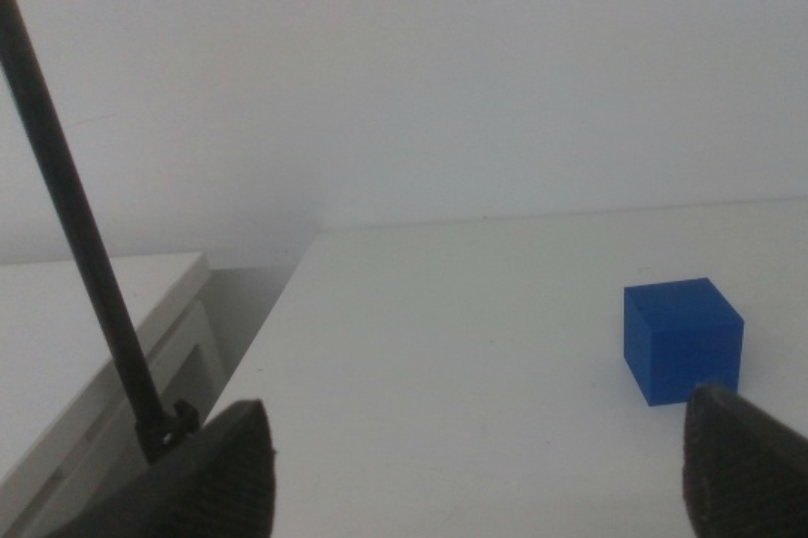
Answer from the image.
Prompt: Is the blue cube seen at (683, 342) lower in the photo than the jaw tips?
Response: No

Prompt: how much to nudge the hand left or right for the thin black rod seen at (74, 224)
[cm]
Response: 24.5 cm left

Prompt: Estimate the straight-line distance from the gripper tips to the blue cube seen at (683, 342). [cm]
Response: About 27.2 cm

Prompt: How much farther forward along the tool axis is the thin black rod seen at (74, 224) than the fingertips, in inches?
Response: About 12.0 in

